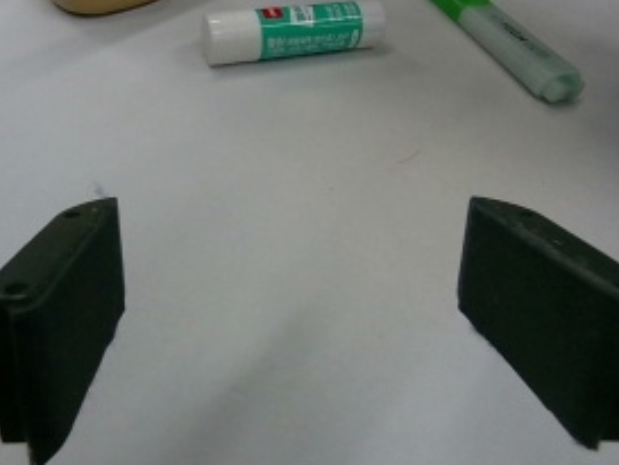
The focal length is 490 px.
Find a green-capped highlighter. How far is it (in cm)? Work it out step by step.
Location: (504, 37)
Edge pixels: (490, 54), (516, 23)
Span in the image = √((516 - 490)² + (54 - 23)²) = 40 px
True span ≈ 2.4 cm
Distance from the camera = focal length × true span / span in the image = 490 × 2.4 / 40 = 29.4 cm
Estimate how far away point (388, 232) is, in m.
0.196
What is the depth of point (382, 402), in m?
0.152
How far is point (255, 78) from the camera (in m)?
0.256
